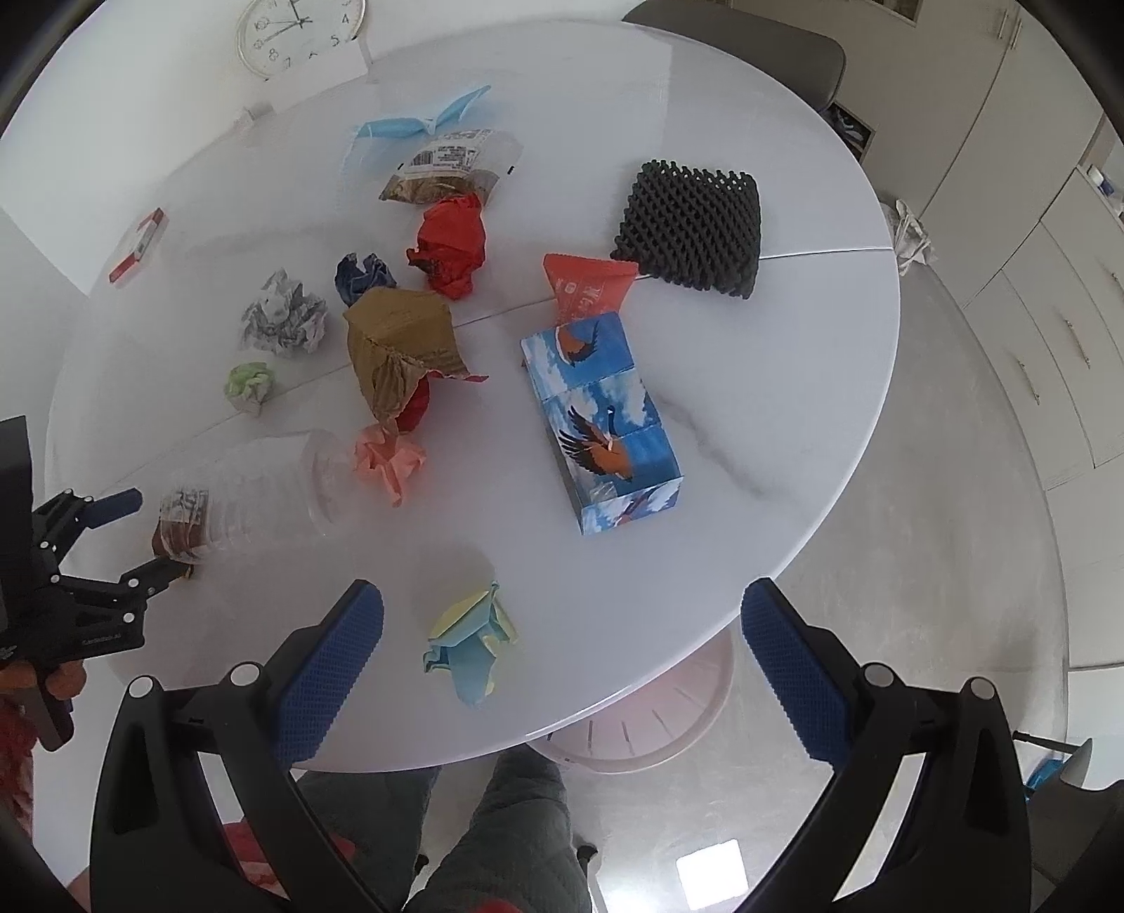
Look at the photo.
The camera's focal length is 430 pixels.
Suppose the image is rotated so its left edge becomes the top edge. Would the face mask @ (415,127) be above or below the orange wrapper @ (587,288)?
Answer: above
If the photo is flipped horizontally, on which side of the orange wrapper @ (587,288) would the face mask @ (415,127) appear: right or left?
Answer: right
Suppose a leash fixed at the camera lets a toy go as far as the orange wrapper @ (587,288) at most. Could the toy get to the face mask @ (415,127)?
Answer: no
